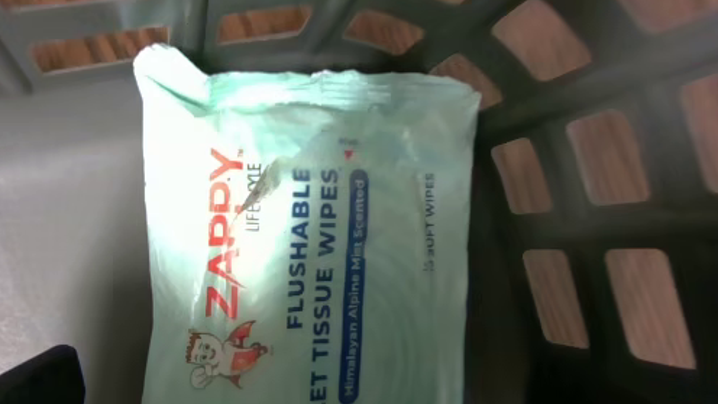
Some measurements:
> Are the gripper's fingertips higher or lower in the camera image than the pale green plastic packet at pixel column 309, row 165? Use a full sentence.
In the camera image, the gripper's fingertips appear lower than the pale green plastic packet at pixel column 309, row 165.
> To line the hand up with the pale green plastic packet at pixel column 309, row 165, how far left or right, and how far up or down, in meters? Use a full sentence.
Depth aside, aligning with the pale green plastic packet needs a move of 0.002 metres to the right and 0.037 metres up.
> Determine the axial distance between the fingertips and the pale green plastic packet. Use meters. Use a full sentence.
For the fingertips to be even with the pale green plastic packet, the arm must advance 0.022 metres.
